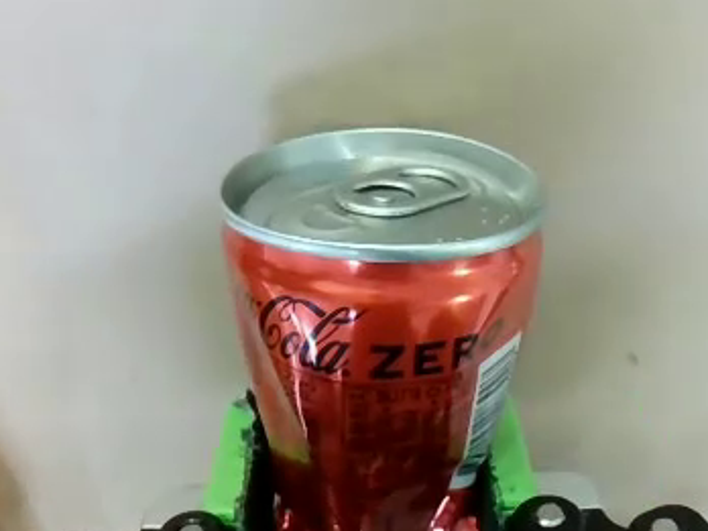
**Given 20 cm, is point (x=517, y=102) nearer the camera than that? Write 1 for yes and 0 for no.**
1

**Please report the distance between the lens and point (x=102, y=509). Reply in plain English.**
In this image, the depth of point (x=102, y=509) is roughly 19.0 cm.

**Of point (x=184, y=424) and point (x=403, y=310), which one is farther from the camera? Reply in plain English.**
Of point (x=403, y=310) and point (x=184, y=424), the camera is farther from point (x=184, y=424).

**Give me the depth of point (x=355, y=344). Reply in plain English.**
Point (x=355, y=344) appears at a camera distance of 10.5 cm.

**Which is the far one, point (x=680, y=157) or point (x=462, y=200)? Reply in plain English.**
Comparing point (x=680, y=157) with point (x=462, y=200), the object at greater depth is point (x=680, y=157).

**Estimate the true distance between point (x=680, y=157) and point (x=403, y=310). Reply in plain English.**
Point (x=680, y=157) and point (x=403, y=310) are 8.1 cm apart.

